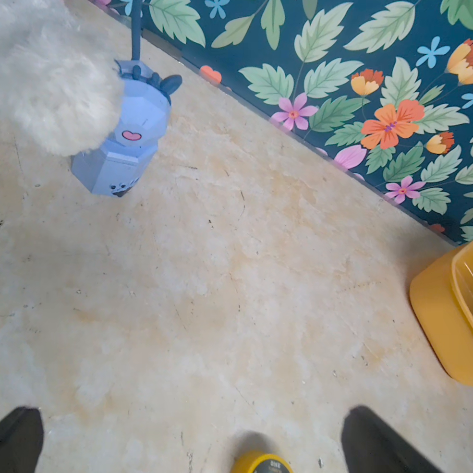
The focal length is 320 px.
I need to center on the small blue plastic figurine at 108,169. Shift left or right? left
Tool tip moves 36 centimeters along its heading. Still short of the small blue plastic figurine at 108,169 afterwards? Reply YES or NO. NO
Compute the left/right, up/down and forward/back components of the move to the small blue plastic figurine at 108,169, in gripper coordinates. left by 7.0 centimeters, up by 2.1 centimeters, forward by 18.3 centimeters
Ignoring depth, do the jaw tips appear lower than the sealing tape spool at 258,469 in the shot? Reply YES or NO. NO
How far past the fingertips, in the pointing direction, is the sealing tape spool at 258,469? 7.8 centimeters
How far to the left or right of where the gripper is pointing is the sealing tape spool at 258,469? right by 4.5 centimeters
